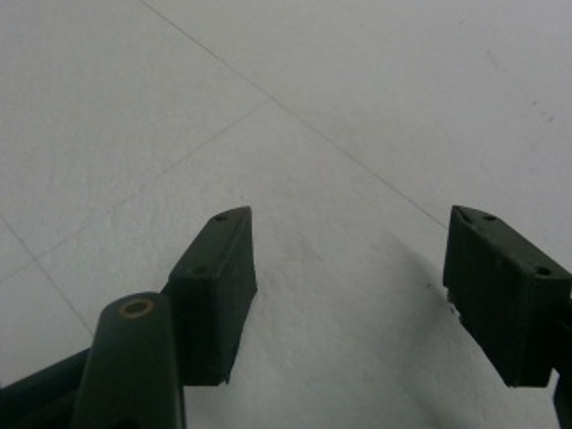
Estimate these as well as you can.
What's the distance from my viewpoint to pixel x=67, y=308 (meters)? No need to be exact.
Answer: Around 0.11 m
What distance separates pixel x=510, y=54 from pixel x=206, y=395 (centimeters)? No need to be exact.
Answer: Around 18 cm
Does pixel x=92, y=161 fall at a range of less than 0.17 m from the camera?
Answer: Yes
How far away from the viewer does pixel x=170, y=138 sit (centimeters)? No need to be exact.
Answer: Around 14 cm
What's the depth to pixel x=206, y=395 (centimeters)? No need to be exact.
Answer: Around 10 cm
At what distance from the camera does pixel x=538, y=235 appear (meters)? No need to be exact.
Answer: Around 0.12 m
